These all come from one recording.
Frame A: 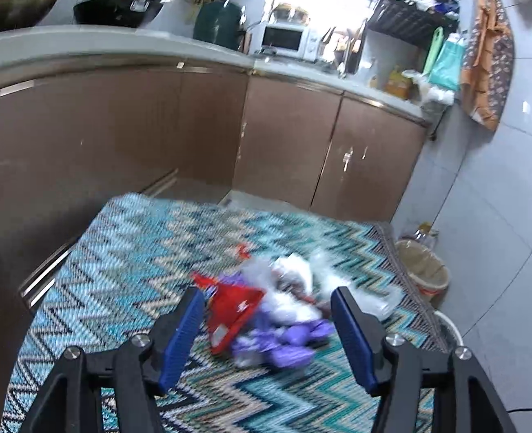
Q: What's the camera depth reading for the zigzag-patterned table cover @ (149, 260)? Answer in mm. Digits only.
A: 338
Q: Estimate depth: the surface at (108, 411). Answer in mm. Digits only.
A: 149
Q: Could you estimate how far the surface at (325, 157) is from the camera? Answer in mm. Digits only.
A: 1187
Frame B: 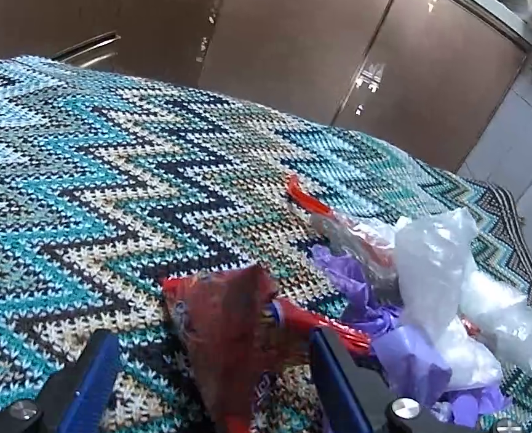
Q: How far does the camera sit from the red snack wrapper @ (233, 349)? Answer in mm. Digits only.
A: 125
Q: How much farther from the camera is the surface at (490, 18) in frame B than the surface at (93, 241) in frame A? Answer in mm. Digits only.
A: 509
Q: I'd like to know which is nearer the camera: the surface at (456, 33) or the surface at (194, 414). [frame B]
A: surface at (194, 414)
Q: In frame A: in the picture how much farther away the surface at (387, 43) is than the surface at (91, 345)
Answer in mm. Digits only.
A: 1026
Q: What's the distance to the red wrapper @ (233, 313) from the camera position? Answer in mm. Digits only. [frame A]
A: 234
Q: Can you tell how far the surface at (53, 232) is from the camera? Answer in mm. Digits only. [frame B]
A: 164
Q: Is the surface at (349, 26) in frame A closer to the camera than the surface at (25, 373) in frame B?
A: no
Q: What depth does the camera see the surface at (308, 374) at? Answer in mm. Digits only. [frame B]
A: 165
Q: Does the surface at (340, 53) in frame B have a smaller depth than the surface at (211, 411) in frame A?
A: no
